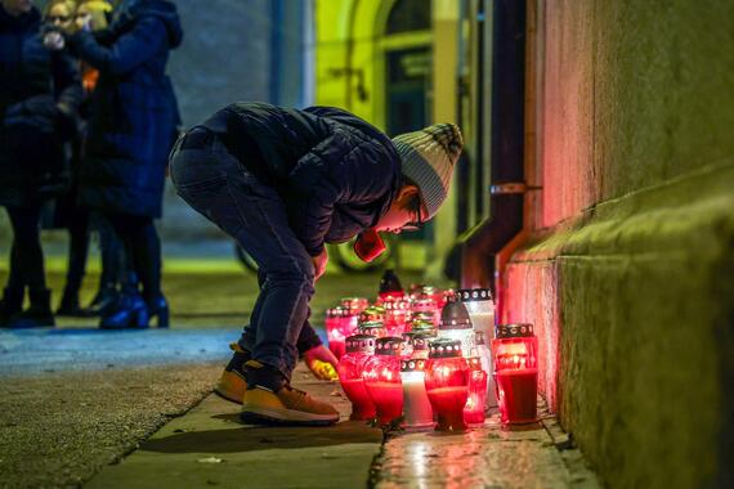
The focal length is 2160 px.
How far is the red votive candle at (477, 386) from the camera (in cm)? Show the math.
Endpoints: (478, 356), (474, 424)
Actual span ≈ 19.3 cm
Apparent span = √((478 - 474)² + (424 - 356)²) = 68 px
Distance = focal length × actual span / apparent span = 2160 × 19.3 / 68 = 613.1 cm
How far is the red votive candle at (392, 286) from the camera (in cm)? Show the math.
Endpoints: (385, 269), (385, 300)
Actual span ≈ 13.2 cm
Apparent span = 300 - 269 = 31 px
Distance = focal length × actual span / apparent span = 2160 × 13.2 / 31 = 919.7 cm
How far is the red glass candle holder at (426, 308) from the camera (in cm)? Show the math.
Endpoints: (412, 302), (440, 317)
Actual span ≈ 11.7 cm
Apparent span = √((440 - 412)² + (317 - 302)²) = 32 px
Distance = focal length × actual span / apparent span = 2160 × 11.7 / 32 = 789.8 cm
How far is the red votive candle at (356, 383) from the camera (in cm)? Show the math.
Endpoints: (356, 334), (356, 421)
Actual span ≈ 25.9 cm
Apparent span = 421 - 334 = 87 px
Distance = focal length × actual span / apparent span = 2160 × 25.9 / 87 = 643.0 cm
